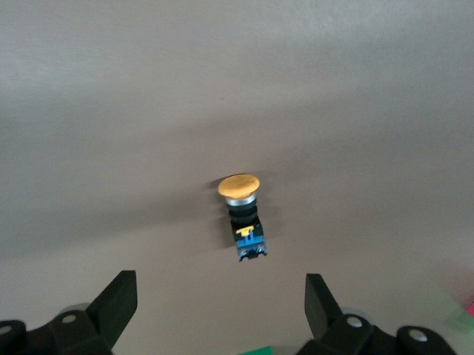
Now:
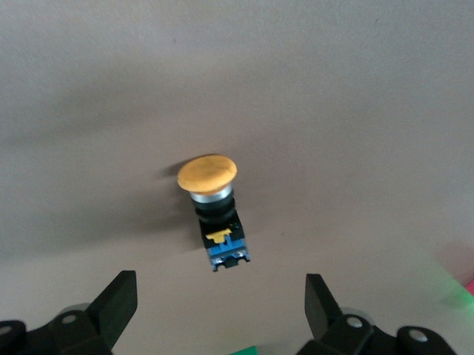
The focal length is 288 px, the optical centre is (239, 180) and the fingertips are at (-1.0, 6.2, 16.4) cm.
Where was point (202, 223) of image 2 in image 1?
[233, 223]
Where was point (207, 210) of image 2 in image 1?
[237, 211]
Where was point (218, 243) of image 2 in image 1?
[243, 236]
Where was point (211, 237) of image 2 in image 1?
[239, 231]
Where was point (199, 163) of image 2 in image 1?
[233, 179]
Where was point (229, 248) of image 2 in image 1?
[251, 242]
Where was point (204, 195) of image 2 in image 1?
[236, 200]
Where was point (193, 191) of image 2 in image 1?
[228, 197]
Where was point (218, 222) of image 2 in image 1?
[244, 222]
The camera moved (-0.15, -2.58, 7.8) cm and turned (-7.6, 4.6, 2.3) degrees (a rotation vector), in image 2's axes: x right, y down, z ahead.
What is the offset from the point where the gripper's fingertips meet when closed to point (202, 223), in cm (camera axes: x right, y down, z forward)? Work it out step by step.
In image 1: (233, 223)
Lens distortion: small
Corrected for the turn = (233, 223) rotated by (7.6, -4.6, -2.3) degrees = (211, 185)
Disparity in y = 185 - 223 = -38 px
Pixels from centre = 185 - 180 = 5 px
Depth = (focal length × move down - pixels from centre × move ahead) / disparity = (288 × (-2.58) - 5 × 7.8) / (-38) = (-743.04 - 39) / (-38) = -782.04 / (-38) = 20.6 cm
Right of the camera = (x - centre x) × depth / focal length = (202 - 239) × 20.6 / 288 = -2.6 cm
Down from the camera = (y - centre y) × depth / focal length = (223 - 180) × 20.6 / 288 = 3.1 cm
Offset = (right, down, depth) - fingertips = (-2.6, 3.1, 20.6) - (-1.0, 6.2, 16.4) = (-1.6, -3.1, 4.2) cm
If I closed now, would that point be between the fingertips? no
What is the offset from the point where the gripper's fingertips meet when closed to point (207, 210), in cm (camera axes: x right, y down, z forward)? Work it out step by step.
In image 1: (237, 211)
Lens distortion: small
Corrected for the turn = (237, 211) rotated by (7.6, -4.6, -2.3) degrees = (214, 173)
Disparity in y = 173 - 210 = -37 px
Pixels from centre = 173 - 180 = -7 px
Depth = (focal length × move down - pixels from centre × move ahead) / disparity = (288 × (-2.58) - (-7) × 7.8) / (-37) = (-743.04 - (-54.6)) / (-37) = -688.44 / (-37) = 18.6 cm
Right of the camera = (x - centre x) × depth / focal length = (207 - 239) × 18.6 / 288 = -2.1 cm
Down from the camera = (y - centre y) × depth / focal length = (210 - 180) × 18.6 / 288 = 1.9 cm
Offset = (right, down, depth) - fingertips = (-2.1, 1.9, 18.6) - (-1.0, 6.2, 16.4) = (-1.1, -4.3, 2.2) cm
If I closed now, would that point be between the fingertips? no
